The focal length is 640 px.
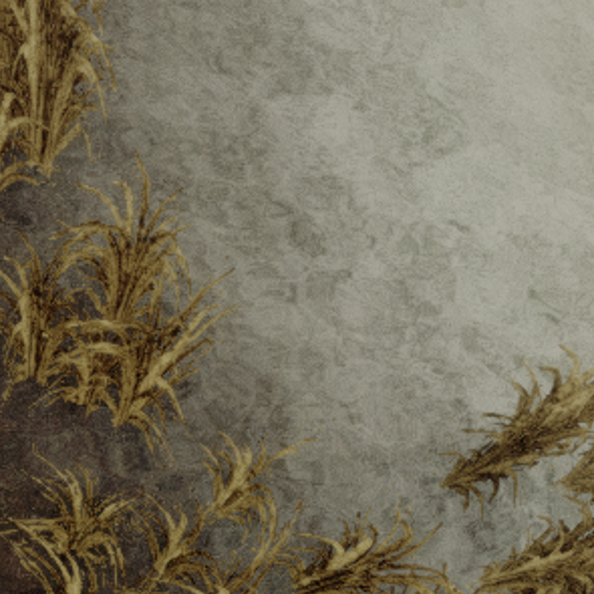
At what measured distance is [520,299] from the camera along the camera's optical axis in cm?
734

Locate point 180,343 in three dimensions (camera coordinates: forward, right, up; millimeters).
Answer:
(3994, -682, -313)

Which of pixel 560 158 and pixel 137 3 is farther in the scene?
pixel 560 158

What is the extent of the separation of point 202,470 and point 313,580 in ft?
4.31

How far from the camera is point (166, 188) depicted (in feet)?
20.3

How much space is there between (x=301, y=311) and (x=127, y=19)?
3.25 m

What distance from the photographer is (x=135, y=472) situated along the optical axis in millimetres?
4767

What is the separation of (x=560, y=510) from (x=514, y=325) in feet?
6.98

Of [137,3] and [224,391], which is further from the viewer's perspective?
[137,3]

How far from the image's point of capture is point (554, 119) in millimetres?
9376

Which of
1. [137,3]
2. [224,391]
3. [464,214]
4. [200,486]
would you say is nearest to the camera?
[200,486]

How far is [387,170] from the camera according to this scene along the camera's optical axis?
24.5ft

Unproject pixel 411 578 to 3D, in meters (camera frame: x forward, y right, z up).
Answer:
(3.58, 0.69, -1.70)

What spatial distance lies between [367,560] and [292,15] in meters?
6.38

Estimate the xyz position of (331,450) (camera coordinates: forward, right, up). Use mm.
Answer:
(5450, 307, -1347)

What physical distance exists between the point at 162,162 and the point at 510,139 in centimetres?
472

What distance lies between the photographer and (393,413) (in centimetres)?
589

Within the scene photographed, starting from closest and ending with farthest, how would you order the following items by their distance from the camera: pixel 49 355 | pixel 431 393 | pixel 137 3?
pixel 49 355 → pixel 431 393 → pixel 137 3

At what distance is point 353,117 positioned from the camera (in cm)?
765

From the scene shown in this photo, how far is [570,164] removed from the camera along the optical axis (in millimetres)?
9040

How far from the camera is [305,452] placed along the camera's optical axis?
5350 millimetres

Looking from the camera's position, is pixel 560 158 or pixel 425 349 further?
pixel 560 158

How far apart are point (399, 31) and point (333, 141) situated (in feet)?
7.66
